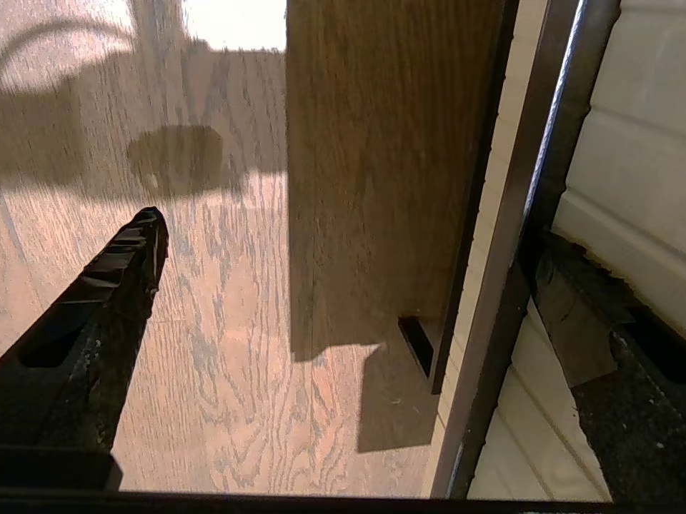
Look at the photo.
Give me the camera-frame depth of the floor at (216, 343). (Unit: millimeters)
476
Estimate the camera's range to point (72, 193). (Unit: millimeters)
365
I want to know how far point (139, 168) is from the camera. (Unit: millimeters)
368
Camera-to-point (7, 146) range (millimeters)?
337
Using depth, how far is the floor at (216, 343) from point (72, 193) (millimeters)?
204
